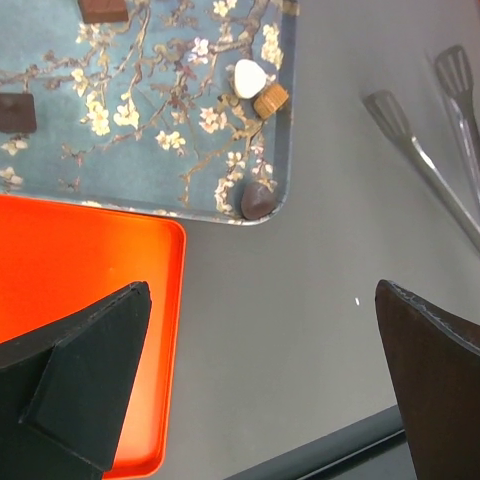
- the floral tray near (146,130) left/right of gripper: left
